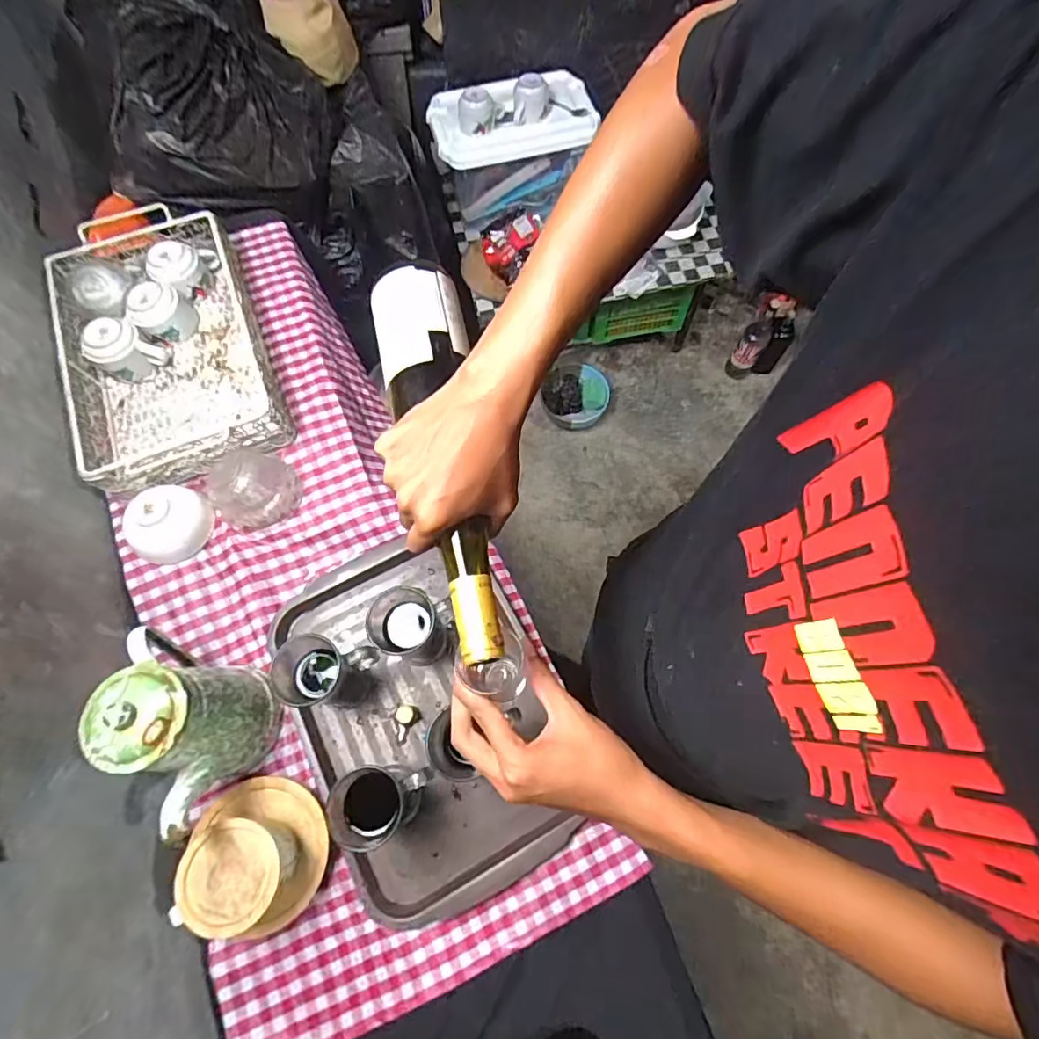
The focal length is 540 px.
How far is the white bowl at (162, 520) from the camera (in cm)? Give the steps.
Opposite edges: (120, 525), (214, 525)
Physical size: about 12.7 cm
Size in the image = 214 - 120 = 94 px
Distance = focal length * physical size / size in the image = 540 * 12.7 / 94 = 73.0 cm
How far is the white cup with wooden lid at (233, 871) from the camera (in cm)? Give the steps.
Opposite edges: (176, 872), (292, 872)
Physical size: about 12.5 cm
Size in the image = 292 - 176 = 116 px
Distance = focal length * physical size / size in the image = 540 * 12.5 / 116 = 58.2 cm
